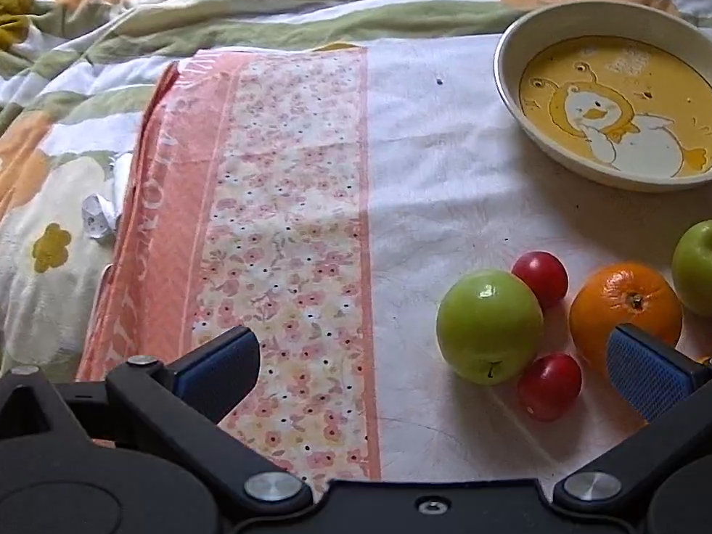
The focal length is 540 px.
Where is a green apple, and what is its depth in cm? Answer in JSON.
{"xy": [487, 318], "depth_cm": 24.5}
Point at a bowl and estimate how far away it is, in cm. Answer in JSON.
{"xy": [620, 92], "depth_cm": 38.6}
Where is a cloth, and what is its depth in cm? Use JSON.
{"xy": [302, 204], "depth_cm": 34.4}
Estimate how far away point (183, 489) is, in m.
0.06
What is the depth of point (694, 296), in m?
0.26
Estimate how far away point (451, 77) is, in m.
0.41
